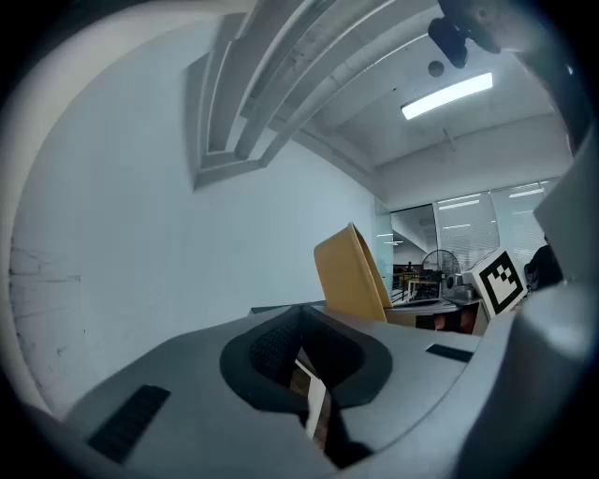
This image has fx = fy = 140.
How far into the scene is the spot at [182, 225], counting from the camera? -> 0.95 m
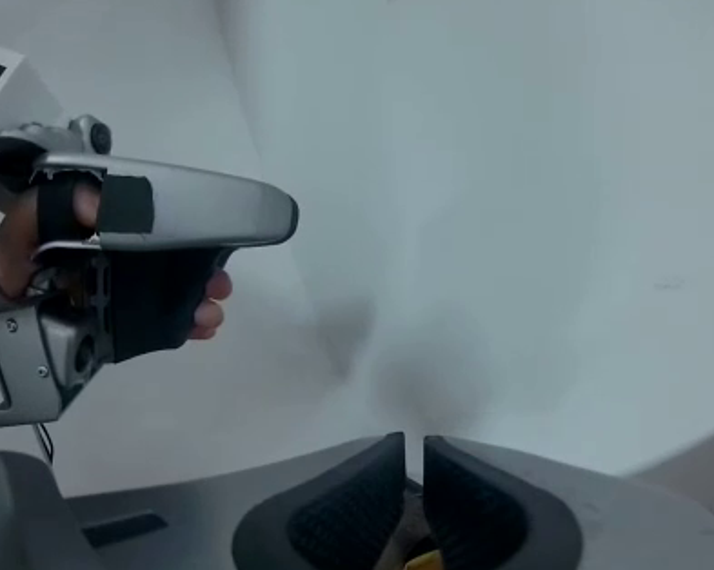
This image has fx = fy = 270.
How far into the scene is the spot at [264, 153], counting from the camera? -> 0.33 m
